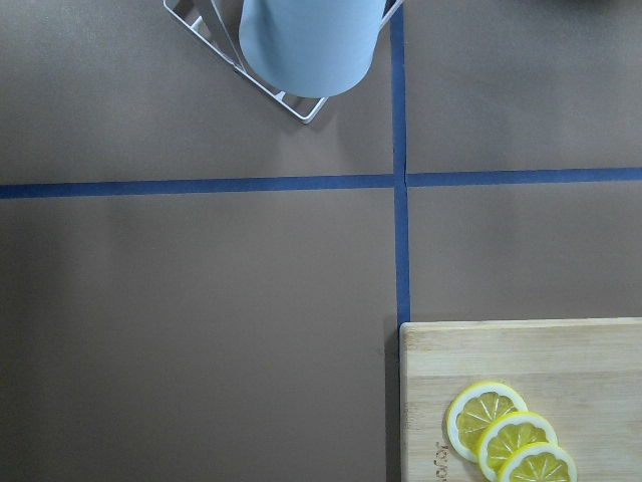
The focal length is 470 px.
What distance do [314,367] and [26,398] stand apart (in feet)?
0.710

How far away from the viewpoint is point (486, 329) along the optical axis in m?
0.336

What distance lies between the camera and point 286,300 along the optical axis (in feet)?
1.141

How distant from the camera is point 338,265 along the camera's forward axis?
347 mm

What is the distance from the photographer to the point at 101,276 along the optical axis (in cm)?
34.6

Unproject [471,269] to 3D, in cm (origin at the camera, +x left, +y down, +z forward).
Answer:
(-11.2, 1.9, 34.8)

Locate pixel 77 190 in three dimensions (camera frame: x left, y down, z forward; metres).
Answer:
(0.180, -0.040, 0.345)

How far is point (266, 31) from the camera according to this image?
0.737ft

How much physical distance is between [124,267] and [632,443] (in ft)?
1.292

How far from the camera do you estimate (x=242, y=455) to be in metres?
0.349

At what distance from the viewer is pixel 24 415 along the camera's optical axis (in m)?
0.347

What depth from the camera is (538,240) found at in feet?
1.143

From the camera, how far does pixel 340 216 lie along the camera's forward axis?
34.7 centimetres

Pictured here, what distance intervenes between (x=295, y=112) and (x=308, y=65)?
4.08 inches

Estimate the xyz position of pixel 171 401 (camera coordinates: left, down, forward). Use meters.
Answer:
(0.112, 0.117, 0.348)

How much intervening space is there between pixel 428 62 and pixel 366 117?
0.201 ft

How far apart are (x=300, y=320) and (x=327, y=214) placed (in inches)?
3.22

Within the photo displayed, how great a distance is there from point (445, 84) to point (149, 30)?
0.728ft
